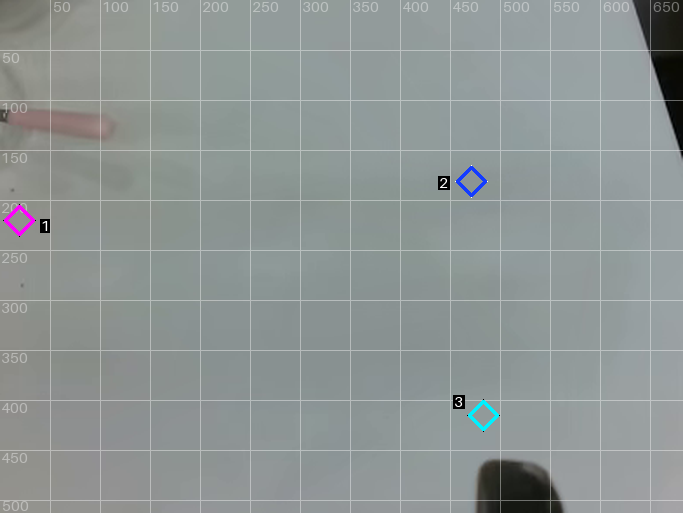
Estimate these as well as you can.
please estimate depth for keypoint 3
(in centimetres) 48.6
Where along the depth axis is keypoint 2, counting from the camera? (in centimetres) 54.5
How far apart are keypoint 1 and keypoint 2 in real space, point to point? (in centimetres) 22.8
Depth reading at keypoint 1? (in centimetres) 52.0
